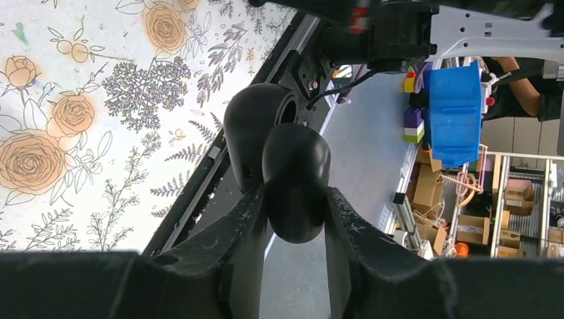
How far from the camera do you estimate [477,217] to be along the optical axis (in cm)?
378.3

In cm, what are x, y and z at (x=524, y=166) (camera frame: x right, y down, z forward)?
(279.4, 8.7, 396.2)

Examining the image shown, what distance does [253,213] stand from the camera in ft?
0.36

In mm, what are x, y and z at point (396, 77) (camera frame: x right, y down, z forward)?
(259, -187, 792)

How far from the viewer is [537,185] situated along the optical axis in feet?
12.31

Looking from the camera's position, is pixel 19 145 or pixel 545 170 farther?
pixel 545 170

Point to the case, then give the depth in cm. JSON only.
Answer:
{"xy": [296, 174], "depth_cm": 11.7}

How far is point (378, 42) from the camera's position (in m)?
0.44

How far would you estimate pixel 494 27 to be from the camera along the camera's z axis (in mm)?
393

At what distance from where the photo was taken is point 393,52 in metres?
0.43

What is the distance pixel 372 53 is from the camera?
0.45 metres

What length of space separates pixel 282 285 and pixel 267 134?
0.40m

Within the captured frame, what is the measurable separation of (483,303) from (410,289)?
1.2cm

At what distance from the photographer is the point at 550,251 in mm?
3355

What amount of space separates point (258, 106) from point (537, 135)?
466.7cm

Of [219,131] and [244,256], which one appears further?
[219,131]

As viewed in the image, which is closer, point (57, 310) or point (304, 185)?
point (57, 310)

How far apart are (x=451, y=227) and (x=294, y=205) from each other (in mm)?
3993
